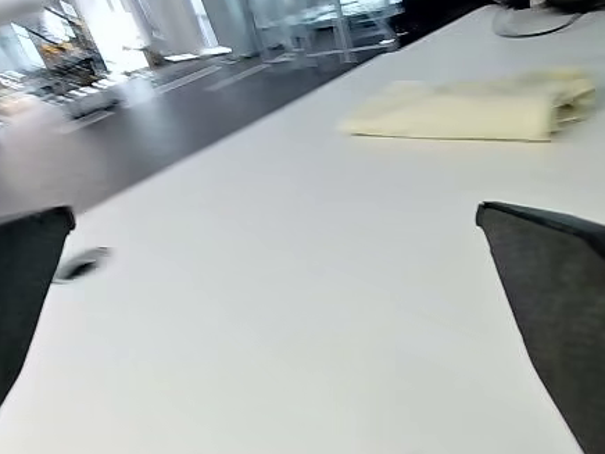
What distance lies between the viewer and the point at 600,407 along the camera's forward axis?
6.2cm

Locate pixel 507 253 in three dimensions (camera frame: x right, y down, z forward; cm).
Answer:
(4.2, 0.5, 8.6)

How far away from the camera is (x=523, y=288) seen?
81 millimetres

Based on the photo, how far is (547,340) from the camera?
0.245 ft

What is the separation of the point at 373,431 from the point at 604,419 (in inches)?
6.36

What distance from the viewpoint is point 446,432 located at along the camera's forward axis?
19.5 centimetres

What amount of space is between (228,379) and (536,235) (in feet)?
0.762

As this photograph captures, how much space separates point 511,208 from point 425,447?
0.147m

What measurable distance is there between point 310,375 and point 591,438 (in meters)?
0.197

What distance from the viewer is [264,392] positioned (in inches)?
9.81

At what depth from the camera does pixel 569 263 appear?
0.066 meters

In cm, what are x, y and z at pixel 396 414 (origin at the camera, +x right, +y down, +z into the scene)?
(4.6, 9.2, 21.1)

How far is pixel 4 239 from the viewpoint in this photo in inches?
3.00

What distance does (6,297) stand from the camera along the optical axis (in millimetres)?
76

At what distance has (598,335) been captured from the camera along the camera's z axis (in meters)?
0.061

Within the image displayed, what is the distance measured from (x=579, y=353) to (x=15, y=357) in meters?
0.097

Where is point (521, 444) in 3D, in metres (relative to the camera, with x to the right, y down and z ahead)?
(0.092, 0.091, 0.180)

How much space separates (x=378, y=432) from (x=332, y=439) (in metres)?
0.023
